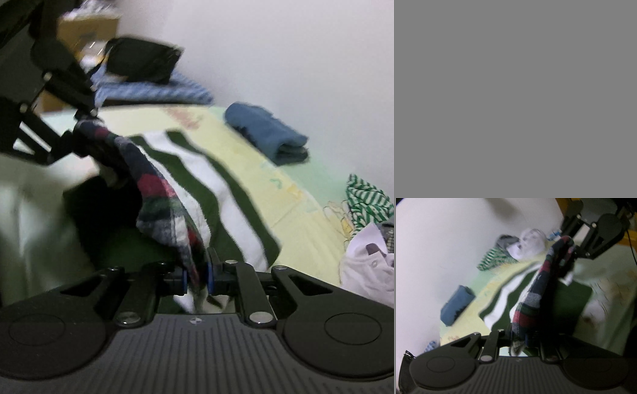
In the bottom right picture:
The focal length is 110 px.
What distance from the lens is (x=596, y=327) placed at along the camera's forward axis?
16.9cm

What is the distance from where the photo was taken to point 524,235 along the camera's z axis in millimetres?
450

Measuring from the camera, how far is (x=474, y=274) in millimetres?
658

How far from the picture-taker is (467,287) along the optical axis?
22.77 inches

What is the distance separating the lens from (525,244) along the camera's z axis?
0.433 meters

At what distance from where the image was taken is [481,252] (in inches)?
25.34

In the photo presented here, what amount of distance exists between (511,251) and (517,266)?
0.074 meters

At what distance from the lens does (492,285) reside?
1.608 ft

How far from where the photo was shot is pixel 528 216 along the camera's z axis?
75.9 centimetres

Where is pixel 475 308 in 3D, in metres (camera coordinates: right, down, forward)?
(-0.183, 0.040, 0.429)

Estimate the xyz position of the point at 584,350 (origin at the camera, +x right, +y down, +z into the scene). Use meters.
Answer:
(0.044, 0.036, 0.061)

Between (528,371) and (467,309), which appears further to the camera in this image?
(467,309)

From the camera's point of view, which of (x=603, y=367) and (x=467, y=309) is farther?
(x=467, y=309)

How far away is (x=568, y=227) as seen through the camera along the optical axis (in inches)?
6.84

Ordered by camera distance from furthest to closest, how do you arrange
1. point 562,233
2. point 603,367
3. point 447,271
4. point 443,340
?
1. point 447,271
2. point 443,340
3. point 562,233
4. point 603,367

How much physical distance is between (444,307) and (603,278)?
0.642 m

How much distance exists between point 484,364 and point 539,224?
1.088 m

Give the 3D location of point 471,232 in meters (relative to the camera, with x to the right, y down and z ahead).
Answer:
(-0.302, -0.409, 0.562)

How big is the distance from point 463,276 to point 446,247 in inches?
8.77

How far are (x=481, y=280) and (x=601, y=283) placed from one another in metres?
0.569

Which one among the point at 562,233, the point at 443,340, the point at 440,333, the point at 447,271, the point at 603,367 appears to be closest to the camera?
the point at 603,367

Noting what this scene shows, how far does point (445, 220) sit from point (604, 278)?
0.802 meters

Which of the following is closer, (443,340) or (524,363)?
(524,363)
